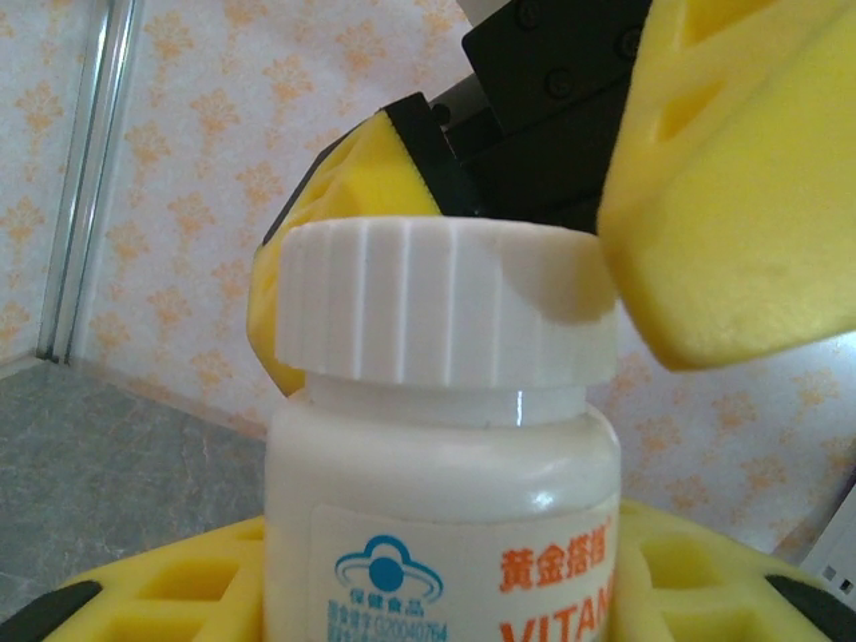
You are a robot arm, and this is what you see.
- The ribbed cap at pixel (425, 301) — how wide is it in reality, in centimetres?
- 1.5 cm.
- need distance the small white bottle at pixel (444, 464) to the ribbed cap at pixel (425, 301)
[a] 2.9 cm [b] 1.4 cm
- [b] 1.4 cm
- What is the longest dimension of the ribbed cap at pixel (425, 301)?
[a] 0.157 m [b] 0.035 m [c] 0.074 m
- [b] 0.035 m
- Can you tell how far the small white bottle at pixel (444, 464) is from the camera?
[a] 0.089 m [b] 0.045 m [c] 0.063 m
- [b] 0.045 m
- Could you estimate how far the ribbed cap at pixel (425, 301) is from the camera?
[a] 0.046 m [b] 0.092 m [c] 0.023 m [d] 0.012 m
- [a] 0.046 m
